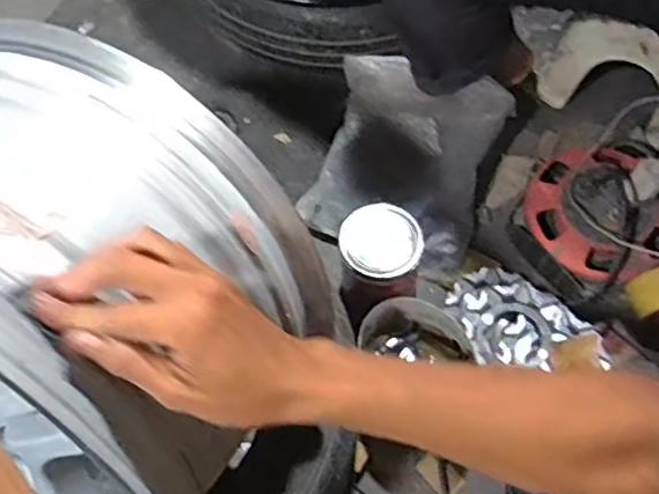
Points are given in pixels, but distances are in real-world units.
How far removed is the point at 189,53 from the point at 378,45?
31.0 centimetres

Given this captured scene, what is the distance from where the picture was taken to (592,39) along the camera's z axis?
3.124ft

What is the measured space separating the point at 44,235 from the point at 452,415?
0.28 meters

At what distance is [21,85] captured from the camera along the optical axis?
488 mm

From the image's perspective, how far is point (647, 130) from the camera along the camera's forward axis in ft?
3.35

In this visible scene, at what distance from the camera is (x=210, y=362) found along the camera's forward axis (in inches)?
14.83

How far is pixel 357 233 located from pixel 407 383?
1.434 ft

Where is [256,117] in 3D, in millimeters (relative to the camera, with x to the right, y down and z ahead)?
(-117, -207, 1088)

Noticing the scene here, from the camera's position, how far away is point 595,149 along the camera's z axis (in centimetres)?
95.4

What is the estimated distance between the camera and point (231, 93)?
109.5 centimetres

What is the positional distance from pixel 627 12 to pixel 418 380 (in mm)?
629

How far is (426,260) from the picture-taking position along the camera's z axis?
3.106 feet

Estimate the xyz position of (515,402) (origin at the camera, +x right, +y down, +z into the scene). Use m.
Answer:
(0.115, 0.096, 0.415)

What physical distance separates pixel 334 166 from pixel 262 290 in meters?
0.48

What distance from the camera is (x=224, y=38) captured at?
3.608 feet

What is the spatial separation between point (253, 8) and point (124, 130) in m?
0.60

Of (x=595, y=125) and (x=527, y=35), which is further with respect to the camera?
(x=527, y=35)

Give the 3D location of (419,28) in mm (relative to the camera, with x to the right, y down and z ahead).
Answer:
(110, -266, 822)

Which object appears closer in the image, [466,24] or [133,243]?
[133,243]

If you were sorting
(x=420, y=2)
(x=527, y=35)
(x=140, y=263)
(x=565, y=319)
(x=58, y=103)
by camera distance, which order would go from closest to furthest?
(x=140, y=263) < (x=58, y=103) < (x=420, y=2) < (x=565, y=319) < (x=527, y=35)

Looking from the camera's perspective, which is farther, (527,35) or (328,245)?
(527,35)

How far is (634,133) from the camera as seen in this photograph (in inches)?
40.81

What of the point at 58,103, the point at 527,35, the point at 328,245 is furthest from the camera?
the point at 527,35
